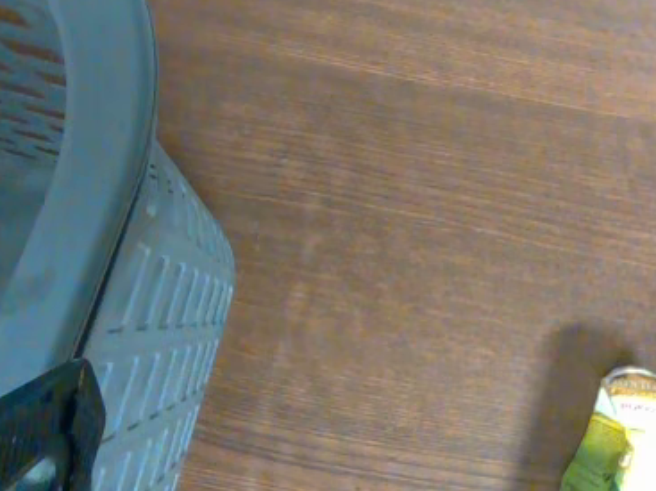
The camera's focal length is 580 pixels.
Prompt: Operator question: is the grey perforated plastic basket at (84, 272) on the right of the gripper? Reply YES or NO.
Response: NO

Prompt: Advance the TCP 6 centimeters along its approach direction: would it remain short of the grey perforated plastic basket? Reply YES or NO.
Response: NO

